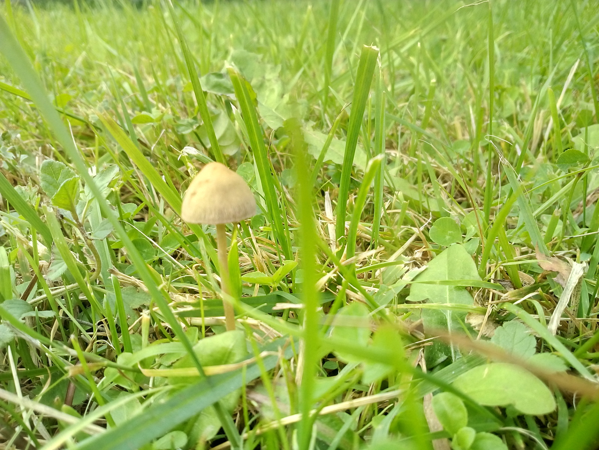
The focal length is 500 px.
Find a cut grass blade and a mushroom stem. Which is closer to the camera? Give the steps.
Cut grass blade: pixel (355, 130), depth ≈ 15.7 cm
Mushroom stem: pixel (224, 276), depth ≈ 12.8 cm
Comparison: 12.8 < 15.7
Closer to the camera: mushroom stem
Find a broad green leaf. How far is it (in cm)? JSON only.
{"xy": [444, 293], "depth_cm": 14.7}
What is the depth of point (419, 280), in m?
0.150
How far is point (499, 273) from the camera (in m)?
0.159
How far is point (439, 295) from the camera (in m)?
0.146
